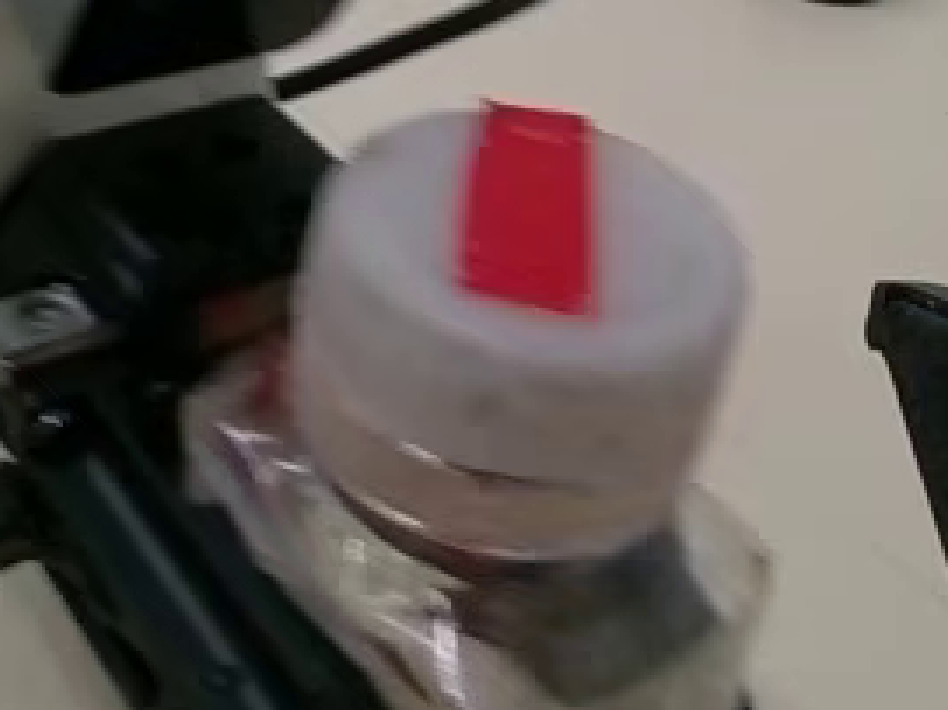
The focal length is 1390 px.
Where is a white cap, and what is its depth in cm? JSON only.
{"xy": [494, 421], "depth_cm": 12.0}
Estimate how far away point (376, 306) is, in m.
0.12
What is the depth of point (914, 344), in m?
0.10
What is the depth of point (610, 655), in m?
0.13
